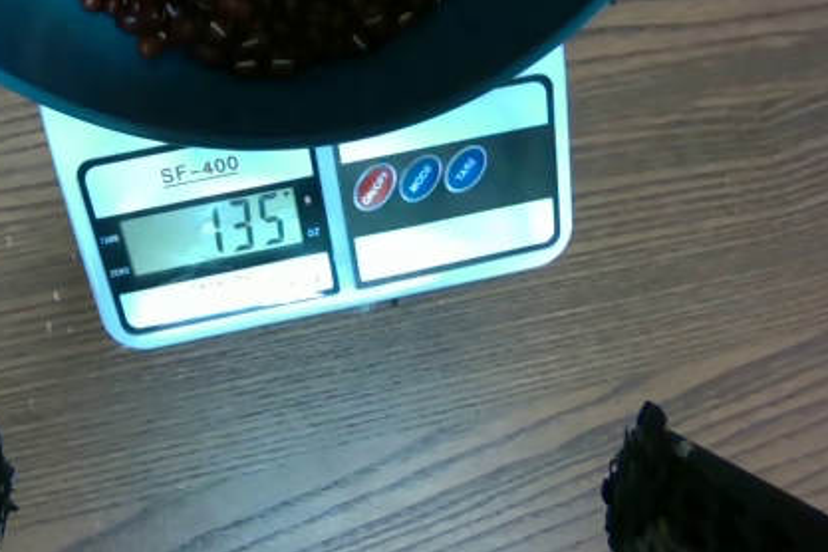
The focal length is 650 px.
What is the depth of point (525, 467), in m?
0.241
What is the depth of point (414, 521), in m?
0.240
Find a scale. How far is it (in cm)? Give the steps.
Pixel: (235, 239)
Edges: (73, 230), (568, 173)
Span in the image = √((568 - 73)² + (230 - 173)²) = 498 px
Actual span ≈ 15.2 cm
Depth = focal length × actual span / span in the image = 650 × 15.2 / 498 = 19.8 cm
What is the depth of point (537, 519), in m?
0.246
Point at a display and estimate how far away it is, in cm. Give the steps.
Pixel: (183, 237)
Edges: (128, 248), (297, 214)
Span in the image = √((297 - 128)² + (248 - 214)²) = 172 px
Actual span ≈ 5.1 cm
Depth = focal length × actual span / span in the image = 650 × 5.1 / 172 = 19.3 cm
